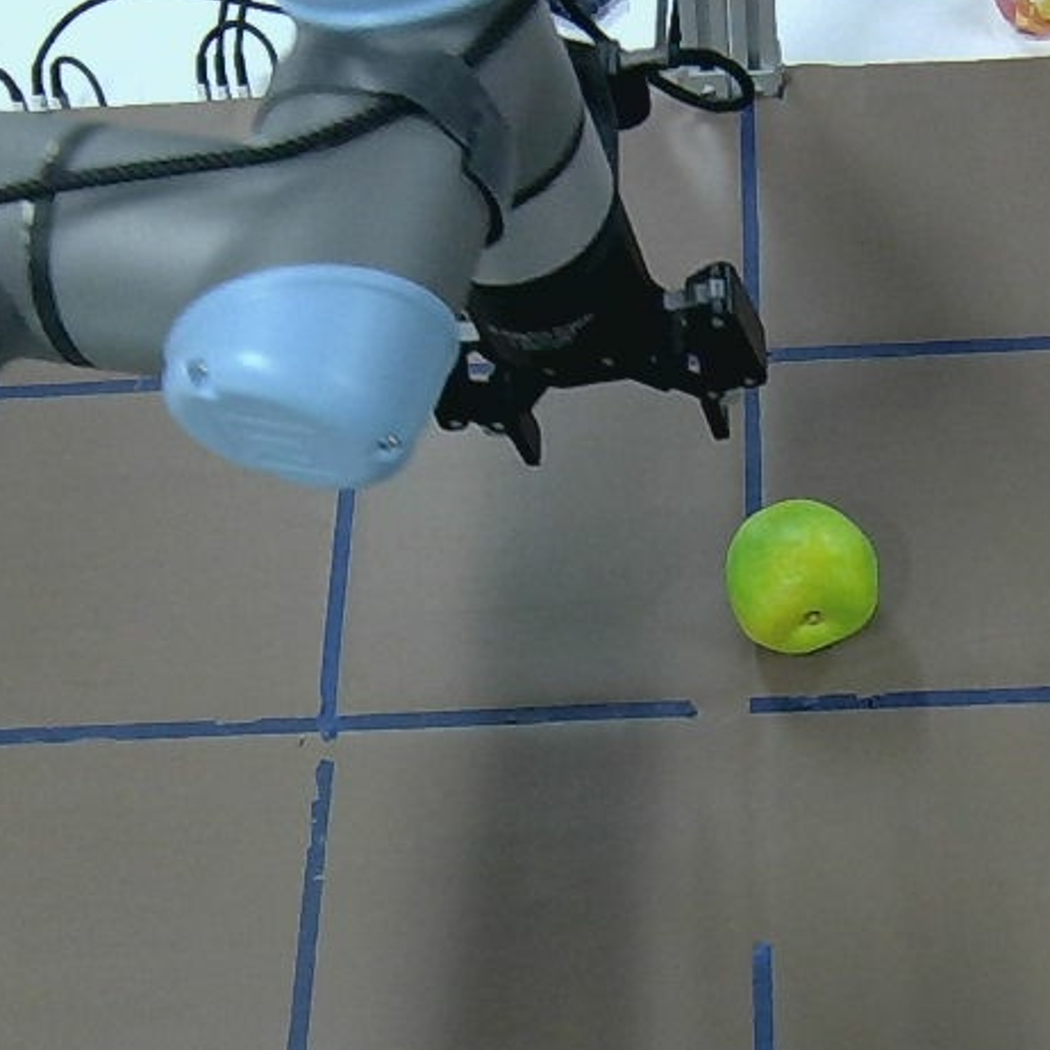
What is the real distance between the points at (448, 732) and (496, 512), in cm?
14.4
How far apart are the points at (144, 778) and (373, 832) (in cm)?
13.8
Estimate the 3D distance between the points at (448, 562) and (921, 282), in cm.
34.4
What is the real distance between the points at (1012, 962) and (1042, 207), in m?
0.497
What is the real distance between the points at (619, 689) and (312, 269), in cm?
47.1
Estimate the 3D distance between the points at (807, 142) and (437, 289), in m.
0.653
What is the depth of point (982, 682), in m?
0.881
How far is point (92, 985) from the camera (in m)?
0.836
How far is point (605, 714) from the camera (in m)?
0.886
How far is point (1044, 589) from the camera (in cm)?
90.4
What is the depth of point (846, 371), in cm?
97.7
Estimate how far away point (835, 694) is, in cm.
88.2
